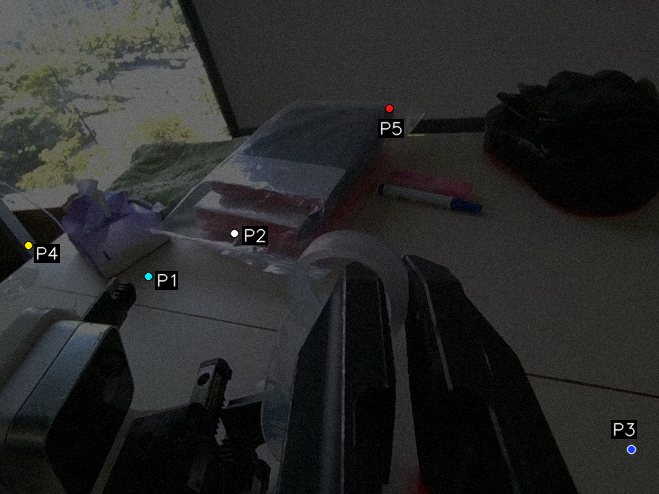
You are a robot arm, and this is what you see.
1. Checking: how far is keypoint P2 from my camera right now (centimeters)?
Depth: 43.5 centimetres.
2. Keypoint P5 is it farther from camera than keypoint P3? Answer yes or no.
yes
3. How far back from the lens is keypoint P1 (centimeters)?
It's roughly 44.5 centimetres from the lens.
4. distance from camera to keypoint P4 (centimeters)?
About 108.9 centimetres.
